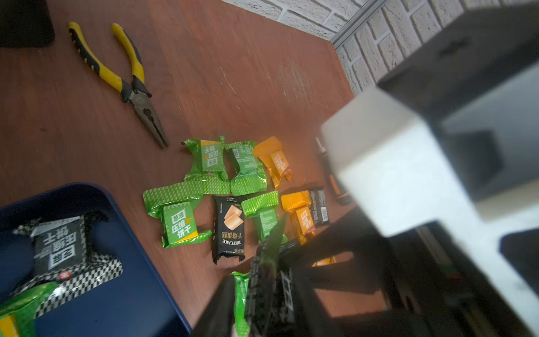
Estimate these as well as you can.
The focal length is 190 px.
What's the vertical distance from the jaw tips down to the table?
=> I'd estimate 0.172 m.
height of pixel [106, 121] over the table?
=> It's 0.000 m up.
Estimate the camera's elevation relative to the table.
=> It's 0.262 m up.
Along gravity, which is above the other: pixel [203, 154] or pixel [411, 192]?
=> It's pixel [411, 192].
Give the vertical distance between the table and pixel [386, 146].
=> It's 0.242 m up.
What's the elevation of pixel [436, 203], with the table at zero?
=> Its height is 0.245 m.
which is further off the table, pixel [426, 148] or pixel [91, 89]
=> Pixel [426, 148] is higher.
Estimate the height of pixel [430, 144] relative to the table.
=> Its height is 0.250 m.
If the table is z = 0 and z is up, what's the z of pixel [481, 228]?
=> Its height is 0.250 m.
